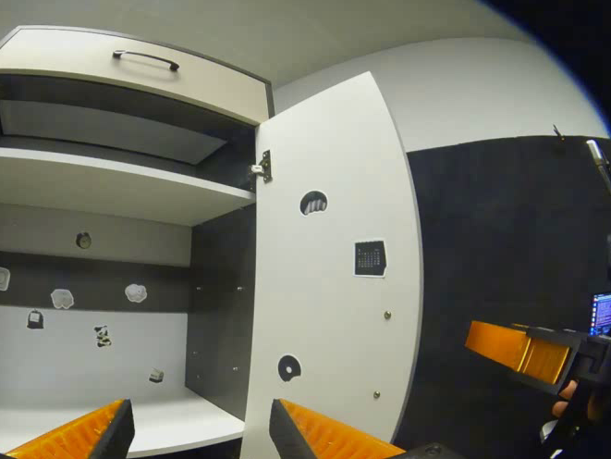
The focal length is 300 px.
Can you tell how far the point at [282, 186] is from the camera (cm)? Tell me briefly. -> Around 43.4cm.
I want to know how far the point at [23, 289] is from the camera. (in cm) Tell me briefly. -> The camera is 34.2cm from the point at [23, 289].
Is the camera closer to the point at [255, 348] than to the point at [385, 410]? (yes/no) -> no
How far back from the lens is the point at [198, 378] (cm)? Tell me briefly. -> Somewhere near 49.6cm.
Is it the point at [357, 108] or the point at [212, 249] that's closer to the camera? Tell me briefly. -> The point at [357, 108] is closer.
